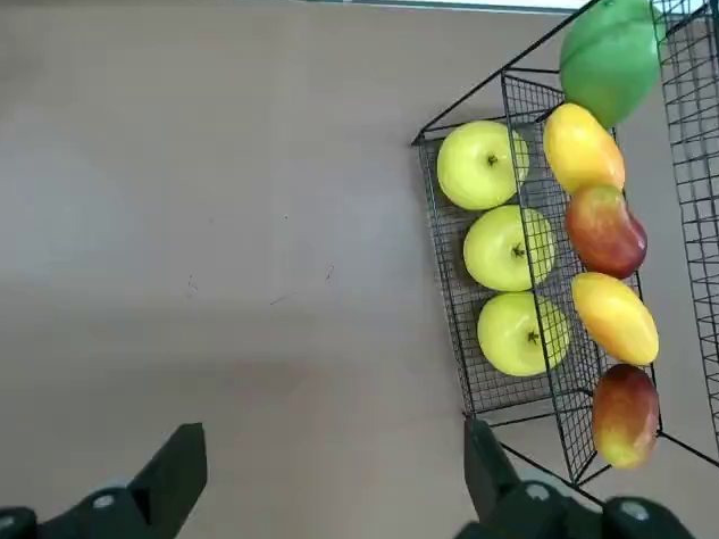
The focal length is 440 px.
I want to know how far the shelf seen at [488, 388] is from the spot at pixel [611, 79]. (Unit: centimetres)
approx 42.2 cm
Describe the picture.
A black wire rack holding several pieces of fruit in green, yellow and red stands on the right over a plain greyish surface, with dark gripper parts at the bottom edge.
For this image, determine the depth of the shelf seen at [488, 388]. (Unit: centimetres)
Approximately 62.8 cm.
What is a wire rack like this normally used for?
It is normally used to hold and display items such as fruit.
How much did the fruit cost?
Can't tell from the photo.
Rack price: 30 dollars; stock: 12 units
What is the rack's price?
30 dollars.
